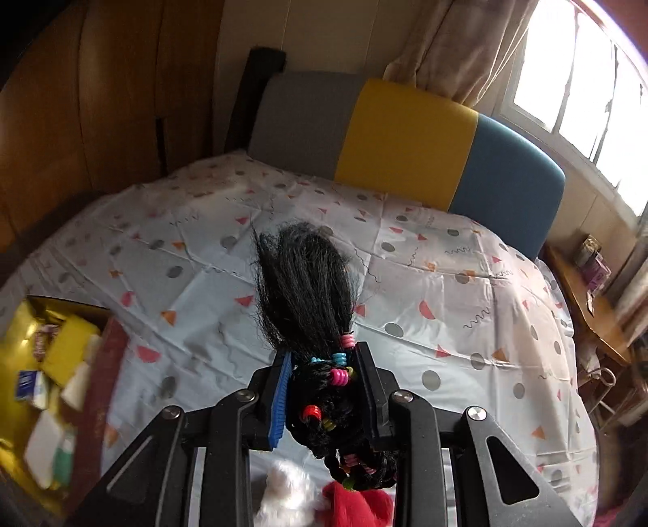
distance from camera to the surface at [243, 487]?

4.1 cm.

So how much further back is the surface at [476, 247] than the surface at [471, 371], then?

18.3 cm.

Which is the far one, the surface at [168, 213] or the surface at [247, 369]?

The surface at [168, 213].

How far from the surface at [168, 213] is the surface at [243, 487]?

55.4 cm.

Of the surface at [191, 330] and the surface at [280, 165], which is a longer way from the camera?

The surface at [280, 165].

distance from the surface at [471, 371] to the surface at [191, 330]?

40.3 cm.

How far from the surface at [247, 369] is the surface at [476, 247]?

52.9 cm.

